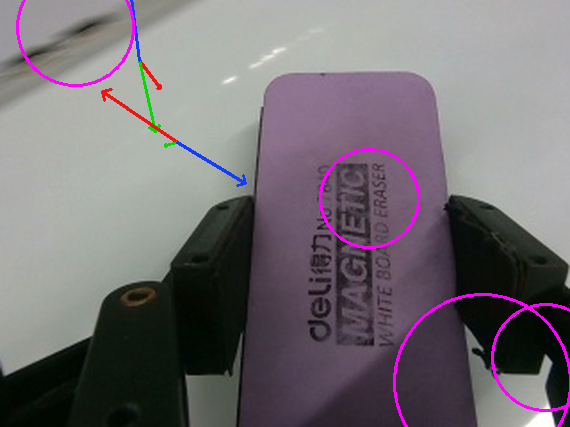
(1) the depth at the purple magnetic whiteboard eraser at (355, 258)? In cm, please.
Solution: 8.5 centimeters
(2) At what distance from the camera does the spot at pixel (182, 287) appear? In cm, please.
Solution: 6.8 centimeters
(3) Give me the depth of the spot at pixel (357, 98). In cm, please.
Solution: 10.1 centimeters
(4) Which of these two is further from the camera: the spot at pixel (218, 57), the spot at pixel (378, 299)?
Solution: the spot at pixel (218, 57)
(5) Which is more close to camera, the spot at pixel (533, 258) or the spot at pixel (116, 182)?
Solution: the spot at pixel (533, 258)
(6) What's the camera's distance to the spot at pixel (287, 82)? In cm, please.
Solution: 10.5 centimeters
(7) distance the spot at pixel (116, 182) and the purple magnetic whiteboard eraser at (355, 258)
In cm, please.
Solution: 9.9 centimeters
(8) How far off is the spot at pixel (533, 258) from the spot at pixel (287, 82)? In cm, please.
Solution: 7.3 centimeters
